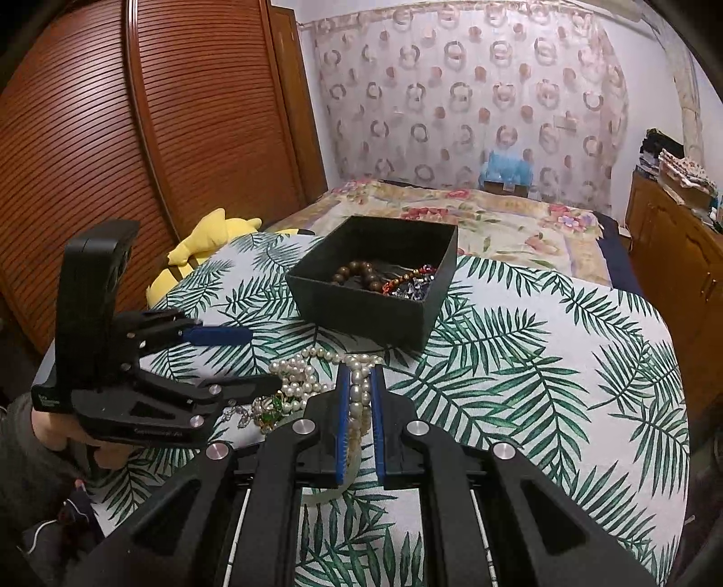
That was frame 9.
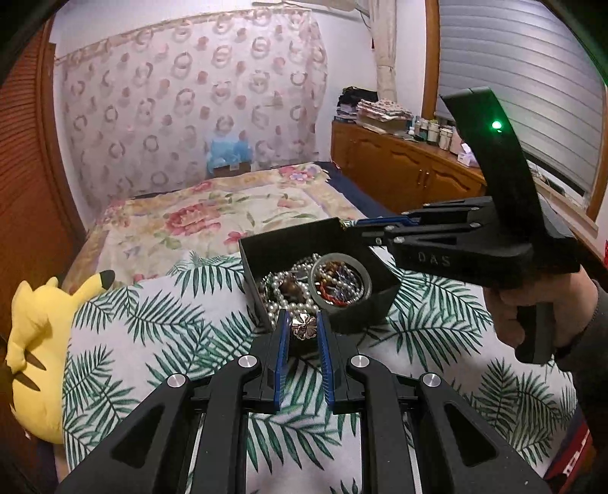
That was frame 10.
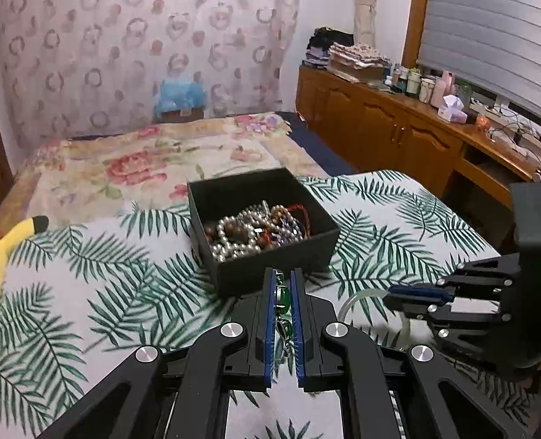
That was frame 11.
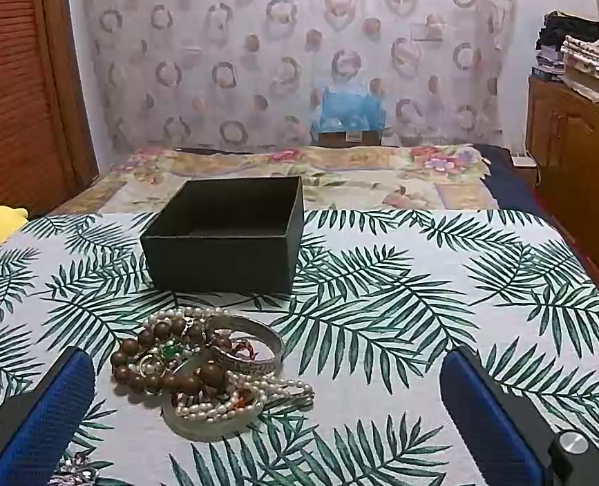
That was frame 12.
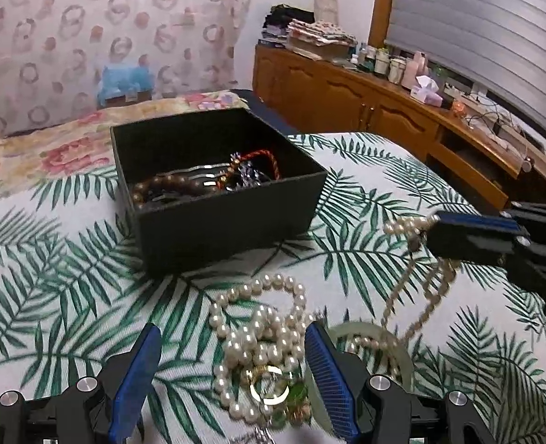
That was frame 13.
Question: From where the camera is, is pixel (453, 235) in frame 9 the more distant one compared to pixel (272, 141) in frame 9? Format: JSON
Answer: {"result": false}

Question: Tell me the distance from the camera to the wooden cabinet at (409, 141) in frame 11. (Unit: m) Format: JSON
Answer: {"result_m": 1.310}

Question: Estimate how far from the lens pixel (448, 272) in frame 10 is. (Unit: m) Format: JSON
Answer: {"result_m": 0.103}

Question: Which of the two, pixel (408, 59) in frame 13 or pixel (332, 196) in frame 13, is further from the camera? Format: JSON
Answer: {"result": "pixel (408, 59) in frame 13"}

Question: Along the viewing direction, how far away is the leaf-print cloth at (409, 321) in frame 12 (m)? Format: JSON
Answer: {"result_m": 0.323}

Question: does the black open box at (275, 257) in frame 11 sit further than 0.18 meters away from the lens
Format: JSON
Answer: {"result": true}

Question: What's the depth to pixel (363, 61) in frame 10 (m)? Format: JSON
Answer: {"result_m": 1.608}

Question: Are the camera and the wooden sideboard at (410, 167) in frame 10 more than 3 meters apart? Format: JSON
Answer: {"result": false}

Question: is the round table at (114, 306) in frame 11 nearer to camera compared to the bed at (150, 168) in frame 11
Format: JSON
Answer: {"result": true}

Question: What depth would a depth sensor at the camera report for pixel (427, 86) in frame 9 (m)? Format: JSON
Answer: {"result_m": 1.461}

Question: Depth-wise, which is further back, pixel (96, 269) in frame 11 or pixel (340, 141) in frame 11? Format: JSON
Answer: {"result": "pixel (340, 141) in frame 11"}

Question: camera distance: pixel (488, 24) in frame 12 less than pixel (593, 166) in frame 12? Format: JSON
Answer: {"result": false}

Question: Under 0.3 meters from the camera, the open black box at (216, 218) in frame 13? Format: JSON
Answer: {"result": true}

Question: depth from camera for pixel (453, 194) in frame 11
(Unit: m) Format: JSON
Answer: {"result_m": 1.220}

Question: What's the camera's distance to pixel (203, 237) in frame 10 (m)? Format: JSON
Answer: {"result_m": 0.843}

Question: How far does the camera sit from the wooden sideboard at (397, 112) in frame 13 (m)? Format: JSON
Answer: {"result_m": 1.212}

